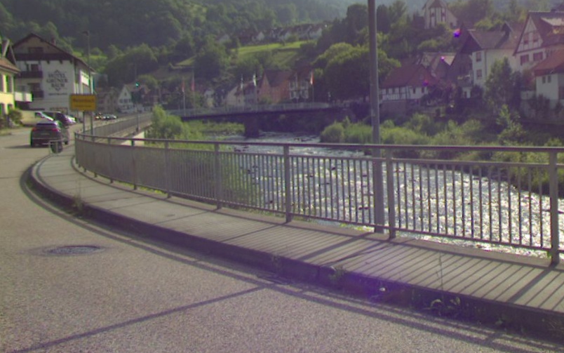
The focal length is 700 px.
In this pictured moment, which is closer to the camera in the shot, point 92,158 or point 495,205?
point 495,205

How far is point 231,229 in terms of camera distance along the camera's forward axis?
1081 centimetres

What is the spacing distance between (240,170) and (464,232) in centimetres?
489

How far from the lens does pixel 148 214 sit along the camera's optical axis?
13114mm

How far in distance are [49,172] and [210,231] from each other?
16.0 m

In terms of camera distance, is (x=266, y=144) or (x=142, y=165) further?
(x=142, y=165)

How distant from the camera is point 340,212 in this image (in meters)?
10.1

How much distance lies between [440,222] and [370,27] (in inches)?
112

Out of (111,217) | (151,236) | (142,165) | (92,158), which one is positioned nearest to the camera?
(151,236)

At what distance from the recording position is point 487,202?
761 centimetres

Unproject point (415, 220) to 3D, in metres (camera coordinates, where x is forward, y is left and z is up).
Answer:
(8.70, -1.69, -0.54)

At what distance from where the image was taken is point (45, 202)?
17.9 meters

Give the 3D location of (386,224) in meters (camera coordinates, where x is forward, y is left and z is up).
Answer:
(8.92, -1.35, -0.59)

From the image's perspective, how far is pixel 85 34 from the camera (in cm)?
3989

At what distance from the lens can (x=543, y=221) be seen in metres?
7.19

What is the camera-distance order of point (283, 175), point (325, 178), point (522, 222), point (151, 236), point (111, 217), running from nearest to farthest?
point (522, 222) → point (325, 178) → point (283, 175) → point (151, 236) → point (111, 217)

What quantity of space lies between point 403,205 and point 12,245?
5870 millimetres

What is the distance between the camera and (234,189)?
12.3 metres

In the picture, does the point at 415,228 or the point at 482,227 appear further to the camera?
the point at 415,228

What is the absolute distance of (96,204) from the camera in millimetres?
15033

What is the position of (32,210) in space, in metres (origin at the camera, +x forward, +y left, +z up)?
(16.21, 5.30, -0.67)

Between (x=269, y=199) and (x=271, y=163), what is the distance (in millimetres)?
610

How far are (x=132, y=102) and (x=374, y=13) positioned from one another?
6638 centimetres
